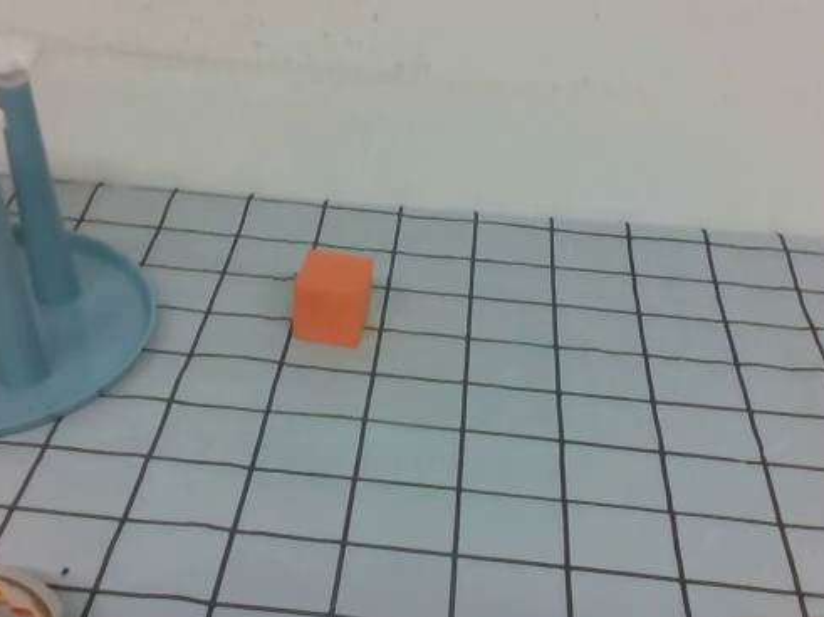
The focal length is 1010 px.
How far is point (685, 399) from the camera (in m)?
0.540
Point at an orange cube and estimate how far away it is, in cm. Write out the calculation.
Location: (333, 285)
Edge pixels: (324, 343), (338, 254)
Size in the image = sqrt((338 - 324)^2 + (343 - 254)^2) = 90 px
Actual size ≈ 4.9 cm
Depth = focal length * actual size / size in the image = 1010 * 4.9 / 90 = 55.0 cm
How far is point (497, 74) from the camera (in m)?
0.615
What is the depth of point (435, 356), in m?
0.555
